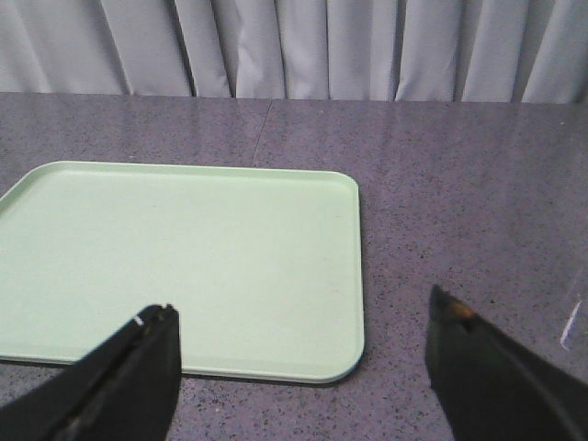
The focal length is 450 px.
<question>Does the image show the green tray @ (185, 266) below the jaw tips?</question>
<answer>No.</answer>
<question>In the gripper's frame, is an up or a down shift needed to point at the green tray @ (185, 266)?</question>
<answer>Down.</answer>
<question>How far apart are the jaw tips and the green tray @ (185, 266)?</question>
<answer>301 mm.</answer>
